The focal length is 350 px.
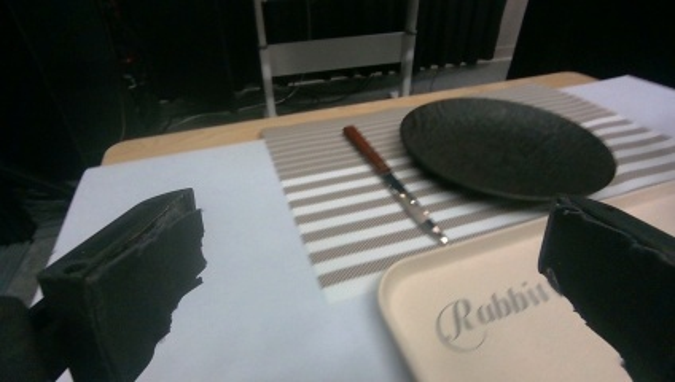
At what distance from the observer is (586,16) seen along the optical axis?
4.086 feet

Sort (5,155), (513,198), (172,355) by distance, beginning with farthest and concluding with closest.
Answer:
(5,155), (513,198), (172,355)

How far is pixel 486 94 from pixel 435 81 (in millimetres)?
1890

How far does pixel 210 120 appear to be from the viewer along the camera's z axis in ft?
6.095

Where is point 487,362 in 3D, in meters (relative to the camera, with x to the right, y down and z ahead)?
(0.085, 0.097, 0.195)

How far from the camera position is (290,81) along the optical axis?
215.5 cm

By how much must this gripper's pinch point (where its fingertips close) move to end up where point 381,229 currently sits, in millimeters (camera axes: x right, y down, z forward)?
(26, 24, 172)

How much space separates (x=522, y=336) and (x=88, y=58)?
138.3 cm

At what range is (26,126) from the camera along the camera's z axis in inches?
42.35

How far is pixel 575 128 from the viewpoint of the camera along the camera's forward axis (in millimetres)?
381

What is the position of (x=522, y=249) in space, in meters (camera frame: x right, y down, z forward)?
(0.142, 0.044, 0.263)

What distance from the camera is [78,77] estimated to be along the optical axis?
110.3 cm

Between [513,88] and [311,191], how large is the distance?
1.334 feet

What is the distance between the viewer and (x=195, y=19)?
1.476m

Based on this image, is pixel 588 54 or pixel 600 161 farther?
pixel 588 54

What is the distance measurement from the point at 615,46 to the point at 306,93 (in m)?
1.489

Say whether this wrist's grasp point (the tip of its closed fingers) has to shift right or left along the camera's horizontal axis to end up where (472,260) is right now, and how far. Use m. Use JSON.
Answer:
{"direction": "right", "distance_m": 0.090}

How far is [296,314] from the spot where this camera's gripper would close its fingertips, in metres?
0.137

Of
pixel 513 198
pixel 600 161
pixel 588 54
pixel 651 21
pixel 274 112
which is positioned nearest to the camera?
pixel 513 198

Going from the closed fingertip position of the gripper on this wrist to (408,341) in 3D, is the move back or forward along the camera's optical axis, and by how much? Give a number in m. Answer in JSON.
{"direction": "forward", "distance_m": 0.092}

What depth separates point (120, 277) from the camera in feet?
0.201

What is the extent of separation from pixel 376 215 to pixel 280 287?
104mm

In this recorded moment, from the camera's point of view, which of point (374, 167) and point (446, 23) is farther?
point (446, 23)

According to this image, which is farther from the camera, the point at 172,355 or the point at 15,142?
the point at 15,142

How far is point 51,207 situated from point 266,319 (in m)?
1.465

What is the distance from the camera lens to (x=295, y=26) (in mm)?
1832

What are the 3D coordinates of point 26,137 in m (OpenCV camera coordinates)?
(-0.994, -0.173, 1.095)
